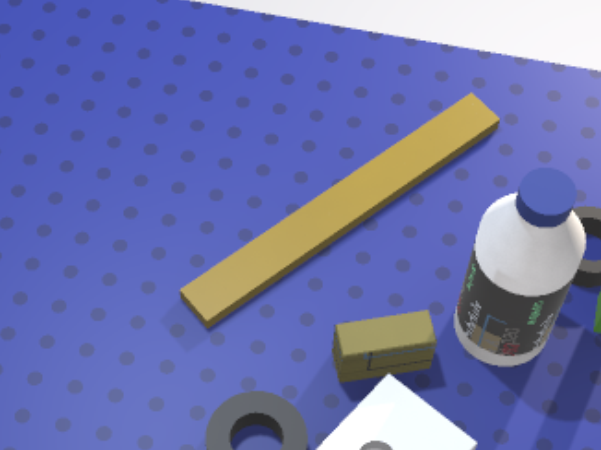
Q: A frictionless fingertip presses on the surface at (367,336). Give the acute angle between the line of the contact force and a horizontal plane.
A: 90 degrees
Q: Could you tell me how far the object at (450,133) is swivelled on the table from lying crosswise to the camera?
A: 39 degrees
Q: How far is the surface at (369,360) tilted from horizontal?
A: 89 degrees
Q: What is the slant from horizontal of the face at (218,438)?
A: 0 degrees
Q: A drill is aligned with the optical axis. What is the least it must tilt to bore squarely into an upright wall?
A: 58 degrees
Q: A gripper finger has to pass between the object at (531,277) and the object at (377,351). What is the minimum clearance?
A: 22 millimeters
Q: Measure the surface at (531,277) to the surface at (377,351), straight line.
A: 107 millimeters
